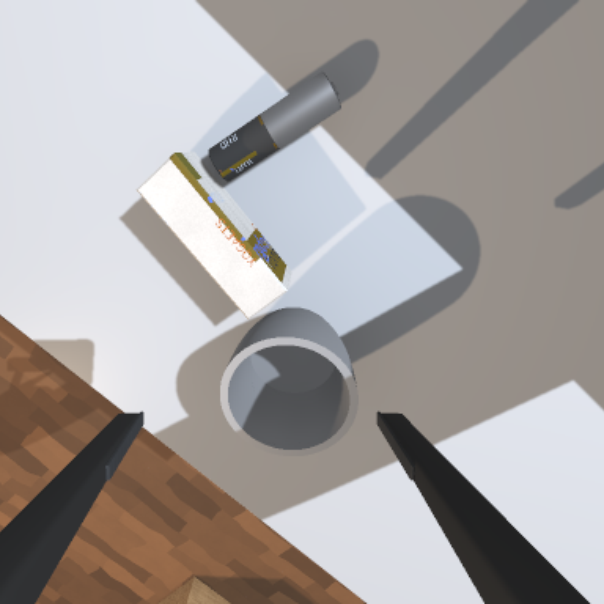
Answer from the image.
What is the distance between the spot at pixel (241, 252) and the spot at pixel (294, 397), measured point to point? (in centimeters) 7.5 centimeters
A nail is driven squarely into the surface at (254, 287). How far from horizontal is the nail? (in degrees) 90°
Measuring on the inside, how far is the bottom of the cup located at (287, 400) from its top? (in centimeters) 3.5 centimeters
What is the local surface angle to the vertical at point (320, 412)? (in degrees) 5°
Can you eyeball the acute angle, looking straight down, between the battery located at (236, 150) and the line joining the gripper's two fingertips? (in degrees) 32°
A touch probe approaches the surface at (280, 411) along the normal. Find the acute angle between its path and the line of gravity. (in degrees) 83°
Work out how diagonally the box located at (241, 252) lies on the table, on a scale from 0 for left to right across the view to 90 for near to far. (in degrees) 52°
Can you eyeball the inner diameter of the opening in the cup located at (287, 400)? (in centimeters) 4.5 centimeters
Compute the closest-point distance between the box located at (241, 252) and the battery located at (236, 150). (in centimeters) 0.4 centimeters
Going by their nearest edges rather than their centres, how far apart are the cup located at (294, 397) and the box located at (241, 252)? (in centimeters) 0.5 centimeters
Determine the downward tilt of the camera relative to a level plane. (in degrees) 70°
